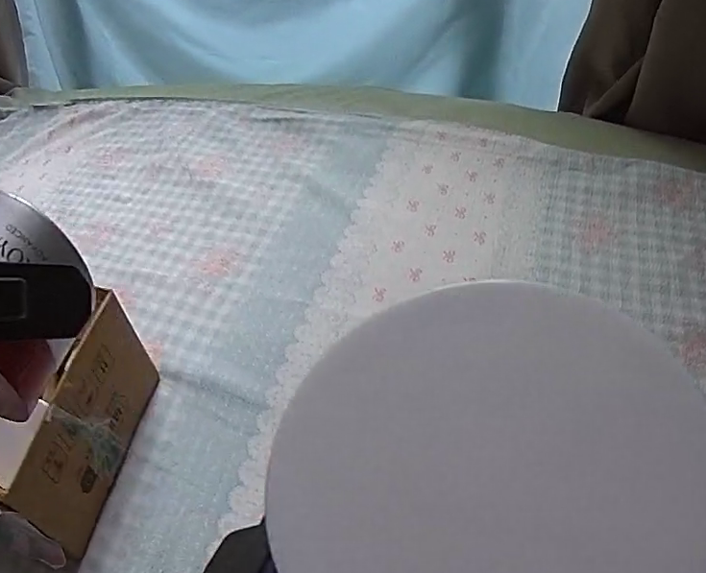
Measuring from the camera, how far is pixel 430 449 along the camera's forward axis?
7.9 centimetres

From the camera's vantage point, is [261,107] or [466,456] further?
[261,107]

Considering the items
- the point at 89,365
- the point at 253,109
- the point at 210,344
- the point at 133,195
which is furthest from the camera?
the point at 253,109

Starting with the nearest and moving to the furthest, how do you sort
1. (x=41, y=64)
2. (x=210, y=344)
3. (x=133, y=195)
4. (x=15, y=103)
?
(x=210, y=344)
(x=133, y=195)
(x=15, y=103)
(x=41, y=64)

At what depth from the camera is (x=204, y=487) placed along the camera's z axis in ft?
1.28

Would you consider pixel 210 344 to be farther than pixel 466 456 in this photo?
Yes

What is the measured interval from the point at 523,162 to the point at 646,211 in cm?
14.1

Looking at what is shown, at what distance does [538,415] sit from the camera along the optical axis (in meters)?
0.08

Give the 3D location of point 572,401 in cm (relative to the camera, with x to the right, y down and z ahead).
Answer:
(3.0, 1.6, 7.6)

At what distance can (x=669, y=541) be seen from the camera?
6.2 centimetres

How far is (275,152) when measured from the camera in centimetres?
66.6

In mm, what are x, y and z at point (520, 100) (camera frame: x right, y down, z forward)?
(265, -314, 918)

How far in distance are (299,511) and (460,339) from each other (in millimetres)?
34

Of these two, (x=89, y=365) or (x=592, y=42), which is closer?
(x=89, y=365)

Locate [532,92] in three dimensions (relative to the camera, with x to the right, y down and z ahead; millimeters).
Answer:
(282, -324, 902)

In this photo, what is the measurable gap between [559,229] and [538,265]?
0.184 feet

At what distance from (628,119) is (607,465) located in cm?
71.2

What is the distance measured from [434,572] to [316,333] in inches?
15.84

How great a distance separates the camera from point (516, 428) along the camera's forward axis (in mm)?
77

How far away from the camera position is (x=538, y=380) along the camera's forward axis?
0.258 feet

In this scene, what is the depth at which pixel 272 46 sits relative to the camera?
1007 mm

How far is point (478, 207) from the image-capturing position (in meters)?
0.56

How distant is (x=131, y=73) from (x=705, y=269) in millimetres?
1155
